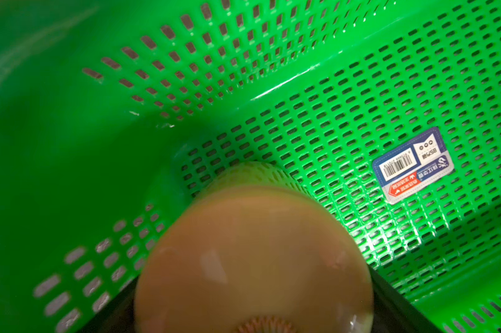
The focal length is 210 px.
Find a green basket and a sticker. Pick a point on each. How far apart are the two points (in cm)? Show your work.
Green basket: pixel (137, 78), depth ≈ 8.6 cm
Sticker: pixel (418, 162), depth ≈ 15.7 cm
Gap across the image ≈ 17.3 cm
Depth gap = 15.7 - 8.6 = 7.1 cm
Total distance = sqrt(gap across the image^2 + depth gap^2) = sqrt(17.3^2 + 7.1^2) = 18.7 cm
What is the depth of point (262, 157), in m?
0.16
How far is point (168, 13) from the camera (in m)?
0.07
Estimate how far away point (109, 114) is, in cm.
9.2
